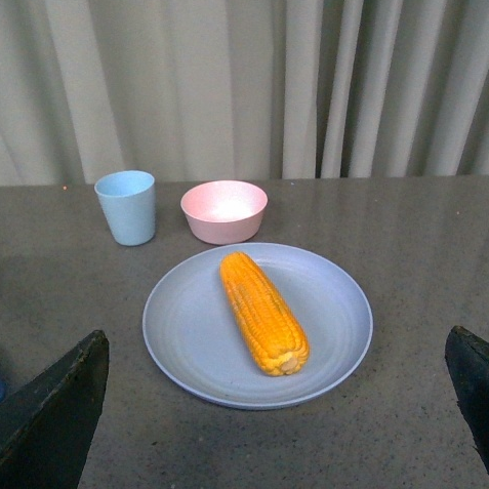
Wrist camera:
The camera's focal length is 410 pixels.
How far must you still advance to be level with the corn at pixel x=261, y=309? Reply in plain English. -> Something like 8.7 inches.
